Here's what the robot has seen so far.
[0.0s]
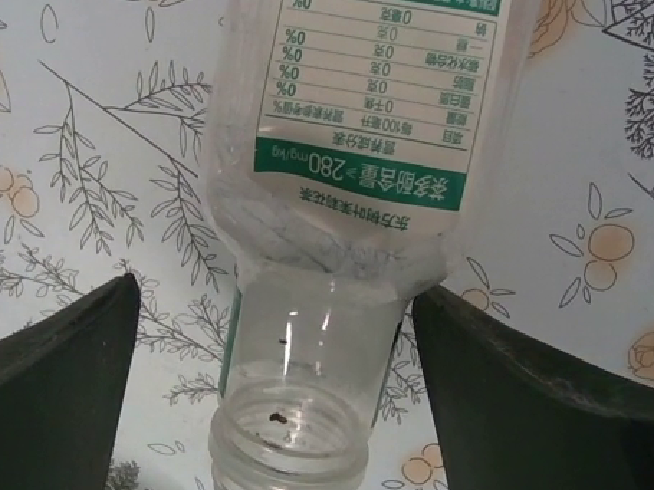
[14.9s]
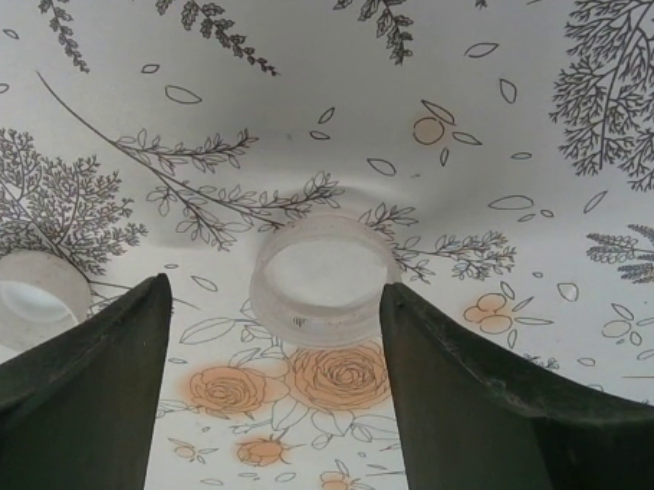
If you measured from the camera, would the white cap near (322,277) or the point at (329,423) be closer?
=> Going with the white cap near (322,277).
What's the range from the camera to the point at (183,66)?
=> Roughly 12.4 cm.
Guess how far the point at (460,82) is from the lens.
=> Roughly 12.9 cm.
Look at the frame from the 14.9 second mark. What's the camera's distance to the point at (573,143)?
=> Approximately 14.0 cm.
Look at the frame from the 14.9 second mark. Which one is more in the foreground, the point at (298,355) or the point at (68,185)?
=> The point at (68,185) is closest.
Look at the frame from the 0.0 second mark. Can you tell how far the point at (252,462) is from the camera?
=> About 12.9 cm.
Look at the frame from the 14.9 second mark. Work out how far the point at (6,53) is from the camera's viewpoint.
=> 12.0 cm from the camera.
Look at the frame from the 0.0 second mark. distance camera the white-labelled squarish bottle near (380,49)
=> It's about 10.0 cm away.
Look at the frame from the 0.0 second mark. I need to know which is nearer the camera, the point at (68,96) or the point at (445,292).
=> The point at (445,292).
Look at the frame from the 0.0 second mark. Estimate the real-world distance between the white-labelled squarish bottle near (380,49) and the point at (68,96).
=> About 10.8 cm, straight-line.
